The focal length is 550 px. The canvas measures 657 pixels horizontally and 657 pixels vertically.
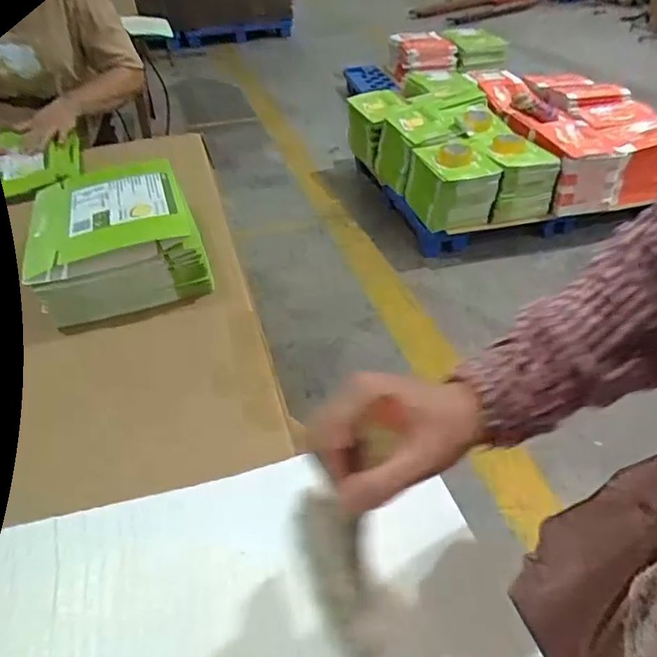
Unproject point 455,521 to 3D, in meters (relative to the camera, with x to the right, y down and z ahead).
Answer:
(0.110, 0.166, 0.472)

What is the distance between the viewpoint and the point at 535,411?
33.2cm

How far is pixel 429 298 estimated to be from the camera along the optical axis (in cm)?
195.0

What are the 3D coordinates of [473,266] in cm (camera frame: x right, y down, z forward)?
(59.1, -25.4, 222.6)

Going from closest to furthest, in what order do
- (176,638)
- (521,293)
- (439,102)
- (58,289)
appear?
(176,638) → (58,289) → (521,293) → (439,102)

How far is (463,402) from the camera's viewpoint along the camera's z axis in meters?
0.324

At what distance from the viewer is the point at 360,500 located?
30.0 cm

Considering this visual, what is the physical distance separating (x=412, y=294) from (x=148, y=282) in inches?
50.57

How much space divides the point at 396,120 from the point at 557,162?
0.791 metres

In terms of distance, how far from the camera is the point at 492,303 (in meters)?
1.983

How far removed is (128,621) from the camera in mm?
423

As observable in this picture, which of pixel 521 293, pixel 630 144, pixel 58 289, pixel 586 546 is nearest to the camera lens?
pixel 586 546

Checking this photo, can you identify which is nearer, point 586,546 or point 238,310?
point 586,546

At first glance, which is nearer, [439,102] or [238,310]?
[238,310]

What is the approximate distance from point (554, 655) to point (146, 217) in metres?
0.739

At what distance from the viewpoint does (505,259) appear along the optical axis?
2.268 meters

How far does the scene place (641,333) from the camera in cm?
34.0

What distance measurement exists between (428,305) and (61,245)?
1.324 metres

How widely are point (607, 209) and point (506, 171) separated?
0.566m

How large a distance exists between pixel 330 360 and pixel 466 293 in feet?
1.921

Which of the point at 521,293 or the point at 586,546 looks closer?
the point at 586,546

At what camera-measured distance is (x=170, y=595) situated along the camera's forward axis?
0.438m

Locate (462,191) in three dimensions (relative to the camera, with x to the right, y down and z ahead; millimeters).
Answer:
(506, -516, 2064)
